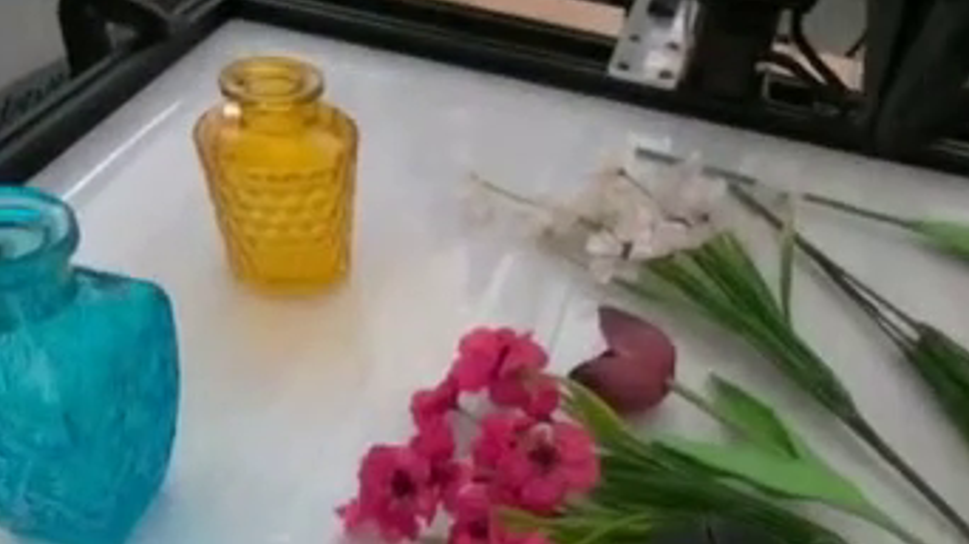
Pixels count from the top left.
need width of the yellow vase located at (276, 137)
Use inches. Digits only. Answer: 2.6
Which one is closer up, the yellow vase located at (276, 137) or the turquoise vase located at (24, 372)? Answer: turquoise vase
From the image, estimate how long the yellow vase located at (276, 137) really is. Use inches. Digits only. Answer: 4.4
